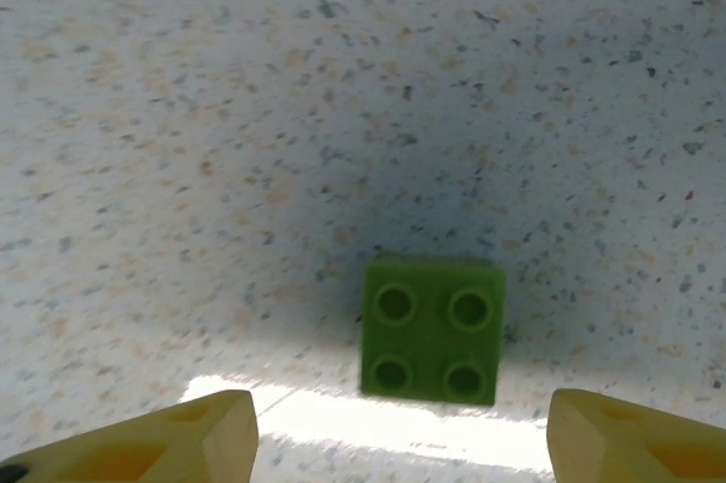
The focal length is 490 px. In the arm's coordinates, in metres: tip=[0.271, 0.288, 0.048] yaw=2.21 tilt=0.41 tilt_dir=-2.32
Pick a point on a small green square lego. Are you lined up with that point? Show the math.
Small green square lego: at (434, 327)
Spot straight below the gripper: (406, 383)
Gap right in the picture ≈ 0.006 m
Gap up in the picture ≈ 0.013 m
Picture right, in the arm's axes = (cos(yaw), sin(yaw)) = (cos(2.21), sin(2.21)) = (-0.597, 0.803)
Picture up, in the arm's axes = (-sin(yaw), cos(yaw)) = (-0.803, -0.597)
Move = gap right × picture right + gap up × picture up = 0.006 × (-0.597, 0.803) + 0.013 × (-0.803, -0.597) = (-0.014, -0.003) m
New position = tip + move = (0.271, 0.288) + (-0.014, -0.003) = (0.257, 0.285) m
Length of the move = √((-0.014)² + (-0.003)²) = 0.014 m
Lined up (within 0.02 m)? 0.014 < 0.02, so yes
